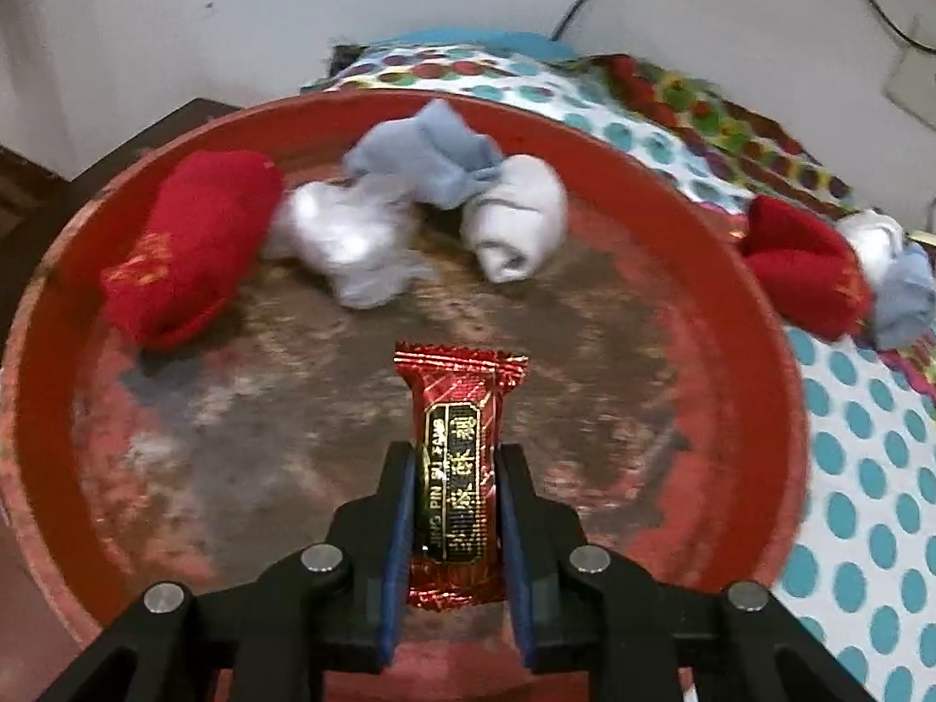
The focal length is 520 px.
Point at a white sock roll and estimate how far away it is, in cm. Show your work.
Location: (516, 225)
Opposite edges: (483, 192), (555, 253)
Size in pixels = √((555 − 483)² + (253 − 192)²) = 94 px
Actual size ≈ 4.3 cm
Distance from the camera = focal length × actual size / size in pixels = 520 × 4.3 / 94 = 23.8 cm
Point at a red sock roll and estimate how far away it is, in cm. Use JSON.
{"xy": [184, 262], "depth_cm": 17.4}
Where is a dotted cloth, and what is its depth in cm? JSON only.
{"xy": [884, 495], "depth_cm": 18.6}
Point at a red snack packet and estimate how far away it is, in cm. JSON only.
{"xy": [457, 463], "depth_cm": 11.0}
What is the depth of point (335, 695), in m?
0.124
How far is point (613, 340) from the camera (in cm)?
23.0
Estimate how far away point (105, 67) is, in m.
0.681
